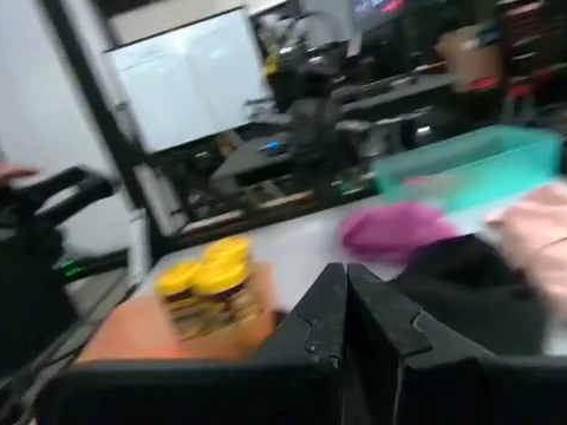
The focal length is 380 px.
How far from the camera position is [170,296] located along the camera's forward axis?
0.362m

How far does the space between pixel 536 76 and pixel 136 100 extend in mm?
3052

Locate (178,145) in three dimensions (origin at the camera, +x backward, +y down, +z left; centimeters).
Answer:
(-317.5, -54.2, 84.0)

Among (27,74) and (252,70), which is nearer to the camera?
(27,74)

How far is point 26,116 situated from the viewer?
2.476 meters

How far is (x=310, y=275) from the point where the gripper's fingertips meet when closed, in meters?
0.426

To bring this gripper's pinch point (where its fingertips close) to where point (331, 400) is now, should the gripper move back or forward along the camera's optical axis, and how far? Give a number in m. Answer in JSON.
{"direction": "back", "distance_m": 0.072}

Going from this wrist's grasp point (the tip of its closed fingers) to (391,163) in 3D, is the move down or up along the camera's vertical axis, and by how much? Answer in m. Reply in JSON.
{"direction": "up", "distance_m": 0.112}

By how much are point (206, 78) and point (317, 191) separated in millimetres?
2575

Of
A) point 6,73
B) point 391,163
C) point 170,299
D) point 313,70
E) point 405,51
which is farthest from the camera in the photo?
point 405,51

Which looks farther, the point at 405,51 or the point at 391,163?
the point at 405,51

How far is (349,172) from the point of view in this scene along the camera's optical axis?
822mm

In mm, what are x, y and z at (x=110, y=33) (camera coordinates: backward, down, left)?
(-3163, -1437, 1382)

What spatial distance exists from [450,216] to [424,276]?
23.2 centimetres

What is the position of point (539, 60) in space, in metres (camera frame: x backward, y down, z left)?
(-2.678, -1.120, -1.883)

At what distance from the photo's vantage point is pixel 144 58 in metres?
3.001

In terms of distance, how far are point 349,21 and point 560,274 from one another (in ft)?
10.246

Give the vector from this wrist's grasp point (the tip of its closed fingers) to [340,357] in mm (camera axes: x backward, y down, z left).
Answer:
(49, 3, 9)

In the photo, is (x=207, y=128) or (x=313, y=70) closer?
(x=313, y=70)

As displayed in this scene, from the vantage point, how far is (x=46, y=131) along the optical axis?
100.13 inches

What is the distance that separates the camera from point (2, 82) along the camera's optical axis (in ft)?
7.835

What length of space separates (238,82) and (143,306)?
2854mm

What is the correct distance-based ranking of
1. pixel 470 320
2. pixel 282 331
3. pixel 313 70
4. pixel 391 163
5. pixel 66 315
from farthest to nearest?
pixel 66 315, pixel 391 163, pixel 313 70, pixel 470 320, pixel 282 331

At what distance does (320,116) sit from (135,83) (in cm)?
288.5

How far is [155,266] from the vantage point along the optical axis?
0.773 metres

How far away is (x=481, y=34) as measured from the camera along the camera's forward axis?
2.630 m

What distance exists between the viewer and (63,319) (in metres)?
0.855
